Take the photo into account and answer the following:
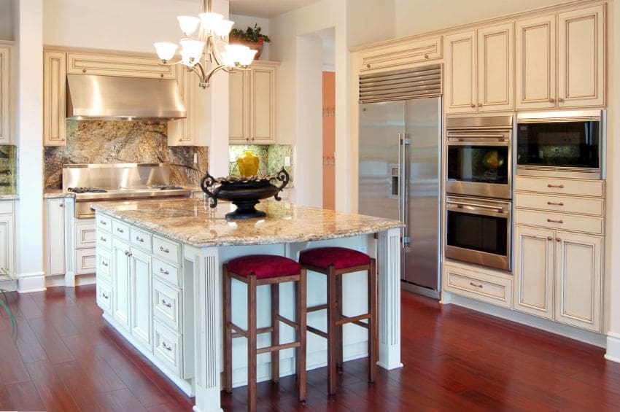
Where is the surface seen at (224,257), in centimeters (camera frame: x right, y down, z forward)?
(-46, 28, 344)

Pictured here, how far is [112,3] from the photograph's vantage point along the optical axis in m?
6.18

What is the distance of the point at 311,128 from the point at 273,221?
3.48 meters

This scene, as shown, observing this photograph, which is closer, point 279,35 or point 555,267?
point 555,267

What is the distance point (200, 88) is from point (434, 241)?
2963 mm

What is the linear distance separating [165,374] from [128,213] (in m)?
1.08

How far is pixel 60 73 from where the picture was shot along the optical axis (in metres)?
6.05

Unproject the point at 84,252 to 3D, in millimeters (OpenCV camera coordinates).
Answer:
(-2108, 436, 6027)

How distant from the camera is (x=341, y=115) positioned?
625cm

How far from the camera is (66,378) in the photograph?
3.65 metres

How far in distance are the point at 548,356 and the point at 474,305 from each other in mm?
1133

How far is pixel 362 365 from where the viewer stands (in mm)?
3854

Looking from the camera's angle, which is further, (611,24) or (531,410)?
(611,24)

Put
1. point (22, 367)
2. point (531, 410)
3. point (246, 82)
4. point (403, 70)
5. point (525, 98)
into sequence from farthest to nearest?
point (246, 82) → point (403, 70) → point (525, 98) → point (22, 367) → point (531, 410)

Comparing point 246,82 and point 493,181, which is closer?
point 493,181

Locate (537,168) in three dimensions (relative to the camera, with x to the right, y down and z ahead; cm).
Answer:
(158, -26, 447)

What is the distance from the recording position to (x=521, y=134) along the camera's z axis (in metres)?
4.58

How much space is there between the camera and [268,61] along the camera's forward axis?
7191 mm

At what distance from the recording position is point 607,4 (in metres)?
4.00

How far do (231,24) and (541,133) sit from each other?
2.27m

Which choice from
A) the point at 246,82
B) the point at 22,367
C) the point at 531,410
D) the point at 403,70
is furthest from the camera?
the point at 246,82

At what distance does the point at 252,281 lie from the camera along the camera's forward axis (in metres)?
3.14

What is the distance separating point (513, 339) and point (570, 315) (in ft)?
1.34
